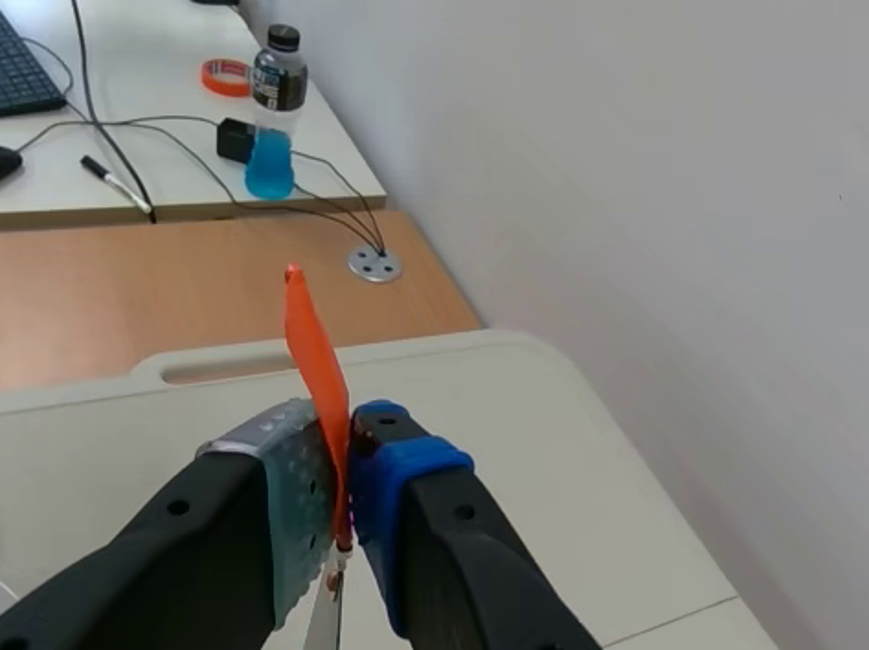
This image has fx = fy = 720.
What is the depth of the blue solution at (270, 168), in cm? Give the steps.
True size: about 9.0 cm
Opposite edges: (270, 131), (270, 199)
Size in pixels = 199 - 131 = 68 px
Distance from the camera = focal length * true size / size in pixels = 720 * 9.0 / 68 = 95.3 cm
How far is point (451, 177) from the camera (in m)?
0.953
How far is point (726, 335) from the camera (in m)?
0.619
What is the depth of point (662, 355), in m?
0.688
